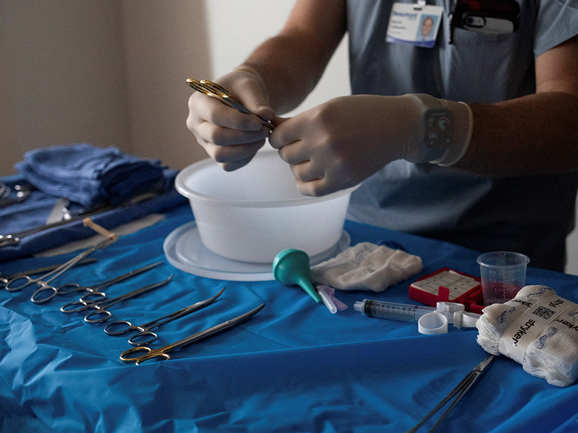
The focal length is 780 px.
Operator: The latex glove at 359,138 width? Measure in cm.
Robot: about 9.5 cm
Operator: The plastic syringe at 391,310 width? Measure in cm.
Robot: about 1.7 cm
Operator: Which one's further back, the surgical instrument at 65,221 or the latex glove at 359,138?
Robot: the surgical instrument
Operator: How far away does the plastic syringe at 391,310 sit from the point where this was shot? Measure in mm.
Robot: about 837 mm
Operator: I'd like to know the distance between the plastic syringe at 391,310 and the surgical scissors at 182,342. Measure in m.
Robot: about 0.225 m
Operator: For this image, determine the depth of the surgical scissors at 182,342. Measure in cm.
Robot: about 79.4 cm
